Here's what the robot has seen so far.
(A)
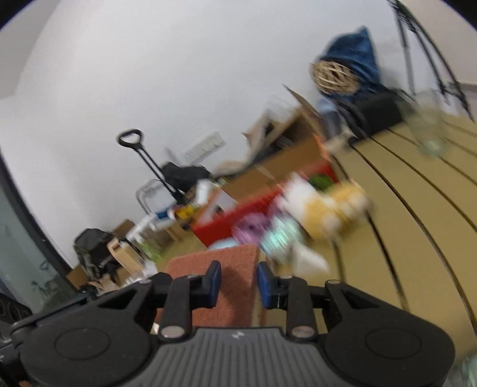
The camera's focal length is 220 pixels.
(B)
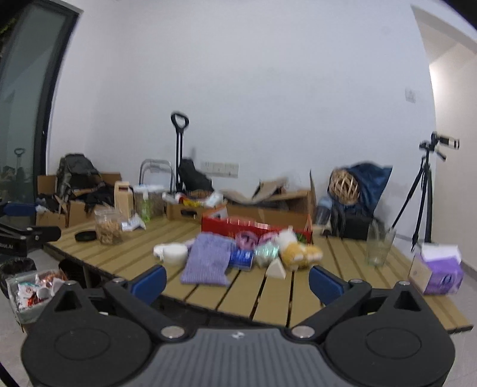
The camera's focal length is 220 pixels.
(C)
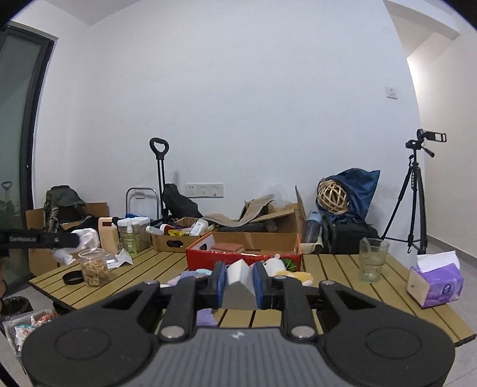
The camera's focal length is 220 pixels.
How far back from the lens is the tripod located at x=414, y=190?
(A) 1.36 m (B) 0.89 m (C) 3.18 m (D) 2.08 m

(B) 0.89 m

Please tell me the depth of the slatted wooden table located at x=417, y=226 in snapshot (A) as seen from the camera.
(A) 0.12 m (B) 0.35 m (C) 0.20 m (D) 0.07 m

(C) 0.20 m

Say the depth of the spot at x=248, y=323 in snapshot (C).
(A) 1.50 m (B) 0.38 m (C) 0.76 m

(B) 0.38 m

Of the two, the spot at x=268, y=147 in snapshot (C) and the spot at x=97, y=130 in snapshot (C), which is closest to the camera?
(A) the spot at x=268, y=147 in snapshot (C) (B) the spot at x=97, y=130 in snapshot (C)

(A) the spot at x=268, y=147 in snapshot (C)

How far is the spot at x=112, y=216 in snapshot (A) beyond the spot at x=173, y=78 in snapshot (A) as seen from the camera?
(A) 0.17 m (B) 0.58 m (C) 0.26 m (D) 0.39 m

(B) 0.58 m

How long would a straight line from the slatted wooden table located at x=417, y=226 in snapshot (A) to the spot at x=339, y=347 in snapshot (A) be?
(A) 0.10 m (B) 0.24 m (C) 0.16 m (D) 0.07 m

(B) 0.24 m

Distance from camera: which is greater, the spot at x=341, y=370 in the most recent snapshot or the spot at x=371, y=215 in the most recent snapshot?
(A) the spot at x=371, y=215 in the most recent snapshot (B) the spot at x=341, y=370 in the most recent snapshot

(A) the spot at x=371, y=215 in the most recent snapshot

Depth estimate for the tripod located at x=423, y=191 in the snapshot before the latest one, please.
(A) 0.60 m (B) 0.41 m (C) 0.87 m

(C) 0.87 m

